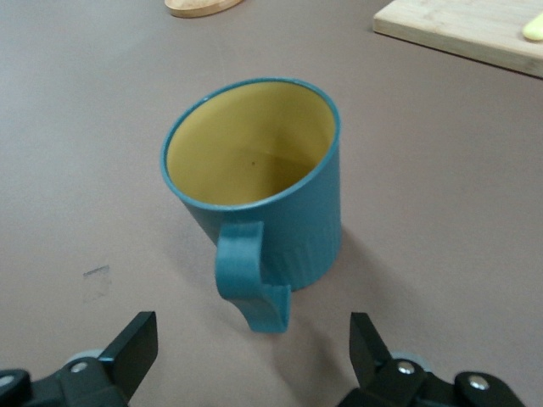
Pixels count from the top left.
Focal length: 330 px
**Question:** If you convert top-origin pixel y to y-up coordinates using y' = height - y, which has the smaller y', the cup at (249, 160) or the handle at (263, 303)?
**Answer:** The handle

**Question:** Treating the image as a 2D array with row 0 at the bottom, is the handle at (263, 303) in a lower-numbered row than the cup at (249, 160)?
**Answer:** Yes

